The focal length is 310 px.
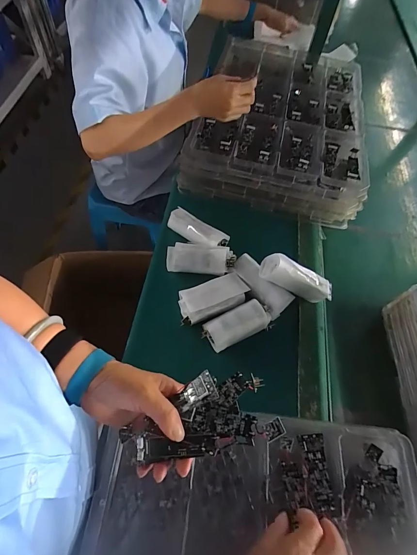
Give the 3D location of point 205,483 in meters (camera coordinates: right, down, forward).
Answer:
(-0.003, 0.263, 0.391)

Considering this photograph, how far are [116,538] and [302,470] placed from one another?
239 millimetres

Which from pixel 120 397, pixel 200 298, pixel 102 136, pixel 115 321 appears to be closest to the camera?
pixel 120 397

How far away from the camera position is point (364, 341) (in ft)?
2.174

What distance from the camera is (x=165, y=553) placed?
0.353 metres

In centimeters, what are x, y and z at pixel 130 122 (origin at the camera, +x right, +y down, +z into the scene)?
(-15.0, -29.7, 58.6)

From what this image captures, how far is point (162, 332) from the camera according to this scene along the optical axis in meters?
0.638

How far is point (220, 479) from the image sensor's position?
394 mm

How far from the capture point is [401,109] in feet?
3.407

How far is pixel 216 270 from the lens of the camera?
22.90 inches

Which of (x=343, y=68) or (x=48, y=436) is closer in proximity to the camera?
(x=48, y=436)

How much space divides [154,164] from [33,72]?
1.869 m

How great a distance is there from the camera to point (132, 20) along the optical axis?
580 mm

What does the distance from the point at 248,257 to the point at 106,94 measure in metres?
0.414

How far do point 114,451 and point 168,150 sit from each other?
2.485 ft

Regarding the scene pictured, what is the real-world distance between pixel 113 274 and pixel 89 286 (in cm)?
8.5

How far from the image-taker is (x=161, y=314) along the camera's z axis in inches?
25.20

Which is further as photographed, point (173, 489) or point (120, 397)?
point (173, 489)

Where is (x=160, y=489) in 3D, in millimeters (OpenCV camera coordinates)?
(-61, 269, 387)

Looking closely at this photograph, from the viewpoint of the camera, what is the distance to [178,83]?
2.388 feet

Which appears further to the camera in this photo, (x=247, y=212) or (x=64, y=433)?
(x=247, y=212)

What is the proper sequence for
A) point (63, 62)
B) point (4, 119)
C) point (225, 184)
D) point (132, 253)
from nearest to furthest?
point (225, 184) → point (132, 253) → point (4, 119) → point (63, 62)

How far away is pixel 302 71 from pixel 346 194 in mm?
467
